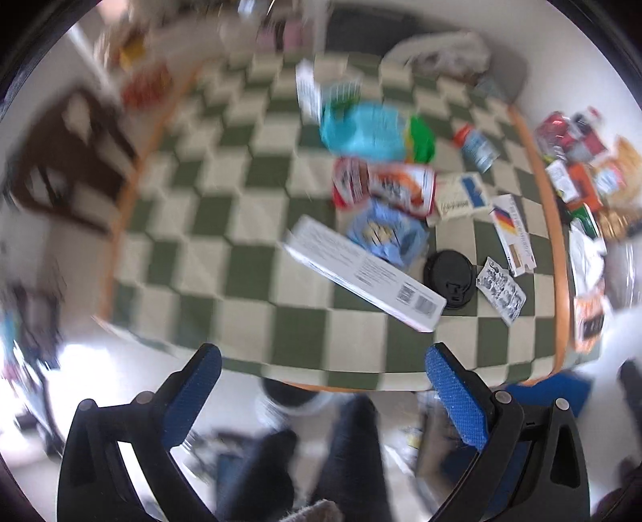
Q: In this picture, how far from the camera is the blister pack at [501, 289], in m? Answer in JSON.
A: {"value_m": 0.284}
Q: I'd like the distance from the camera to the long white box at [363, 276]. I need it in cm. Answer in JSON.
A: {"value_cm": 28.8}
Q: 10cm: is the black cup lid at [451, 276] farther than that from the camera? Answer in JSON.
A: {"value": true}
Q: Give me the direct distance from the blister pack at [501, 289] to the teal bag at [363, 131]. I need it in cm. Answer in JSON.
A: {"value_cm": 30.7}
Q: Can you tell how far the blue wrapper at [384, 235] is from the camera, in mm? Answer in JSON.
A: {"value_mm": 300}
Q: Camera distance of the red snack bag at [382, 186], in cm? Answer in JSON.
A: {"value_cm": 31.1}
